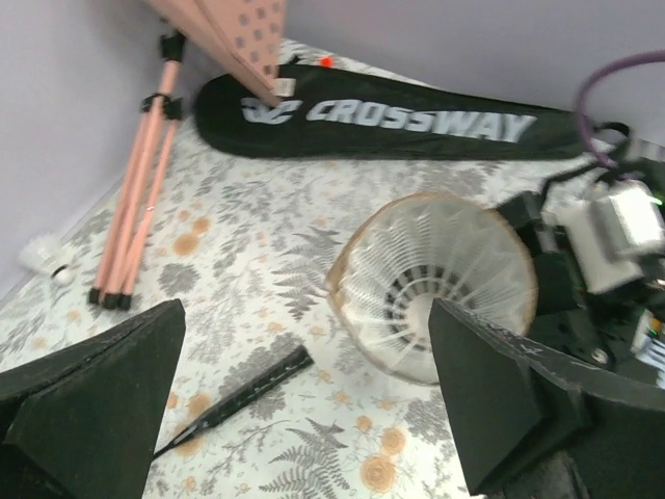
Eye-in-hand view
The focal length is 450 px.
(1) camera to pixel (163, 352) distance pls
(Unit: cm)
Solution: Looks like 12.6cm.
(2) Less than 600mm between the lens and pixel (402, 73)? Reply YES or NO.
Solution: NO
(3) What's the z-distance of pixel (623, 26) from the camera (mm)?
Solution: I'd say 647mm.
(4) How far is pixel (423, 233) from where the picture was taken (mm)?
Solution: It's roughly 167mm from the lens.
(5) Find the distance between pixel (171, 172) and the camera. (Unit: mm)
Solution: Close to 772mm.
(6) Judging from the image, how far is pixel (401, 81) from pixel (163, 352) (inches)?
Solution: Straight line: 31.7in.
